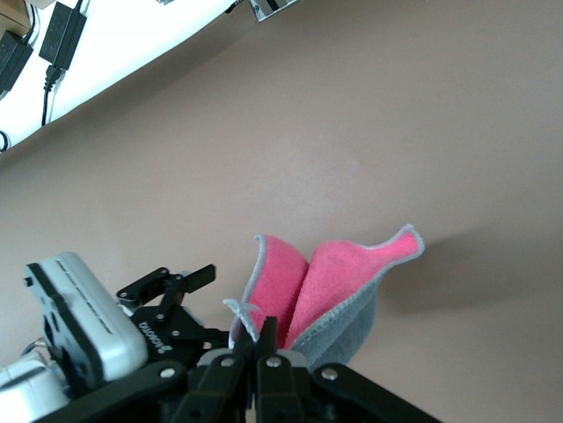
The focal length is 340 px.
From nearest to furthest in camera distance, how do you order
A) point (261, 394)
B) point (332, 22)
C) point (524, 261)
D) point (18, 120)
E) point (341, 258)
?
point (261, 394)
point (341, 258)
point (524, 261)
point (332, 22)
point (18, 120)

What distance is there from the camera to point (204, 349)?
290 millimetres

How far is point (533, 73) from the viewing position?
0.409 metres

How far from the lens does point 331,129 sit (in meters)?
0.489

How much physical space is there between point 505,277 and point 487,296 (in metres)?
0.032

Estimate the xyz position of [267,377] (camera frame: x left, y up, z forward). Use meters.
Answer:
(0.005, -0.053, 0.109)

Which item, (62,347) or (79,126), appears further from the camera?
(79,126)

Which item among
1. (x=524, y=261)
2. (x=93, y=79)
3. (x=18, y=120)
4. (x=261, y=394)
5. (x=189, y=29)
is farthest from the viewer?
(x=18, y=120)

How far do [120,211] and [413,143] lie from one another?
50.6cm

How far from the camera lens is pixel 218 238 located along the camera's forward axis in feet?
1.805

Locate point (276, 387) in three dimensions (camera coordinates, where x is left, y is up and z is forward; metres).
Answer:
(0.002, -0.053, 0.102)

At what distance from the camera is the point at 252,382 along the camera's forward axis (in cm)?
12.7

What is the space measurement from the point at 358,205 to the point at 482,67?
0.233m

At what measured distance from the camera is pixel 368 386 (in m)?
0.104

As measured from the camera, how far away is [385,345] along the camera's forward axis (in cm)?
46.9

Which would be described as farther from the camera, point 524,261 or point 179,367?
point 524,261

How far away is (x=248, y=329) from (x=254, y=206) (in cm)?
39.1

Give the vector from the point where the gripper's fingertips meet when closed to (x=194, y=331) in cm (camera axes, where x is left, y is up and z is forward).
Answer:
(6.4, -4.0, 12.1)

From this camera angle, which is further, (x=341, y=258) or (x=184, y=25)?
(x=184, y=25)

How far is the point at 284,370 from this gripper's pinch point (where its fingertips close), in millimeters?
52

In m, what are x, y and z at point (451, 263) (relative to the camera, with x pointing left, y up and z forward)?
(-0.219, -0.065, 0.441)

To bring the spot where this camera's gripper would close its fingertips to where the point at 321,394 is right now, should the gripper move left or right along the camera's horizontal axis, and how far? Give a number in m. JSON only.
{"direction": "right", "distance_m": 0.023}

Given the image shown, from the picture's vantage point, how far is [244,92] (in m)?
0.532

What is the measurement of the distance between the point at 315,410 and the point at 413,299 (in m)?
0.390

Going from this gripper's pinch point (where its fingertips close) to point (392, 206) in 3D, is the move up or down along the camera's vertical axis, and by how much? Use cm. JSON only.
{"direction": "up", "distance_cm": 6.8}

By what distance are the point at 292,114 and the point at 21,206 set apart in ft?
1.975

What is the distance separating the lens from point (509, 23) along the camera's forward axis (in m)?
0.416
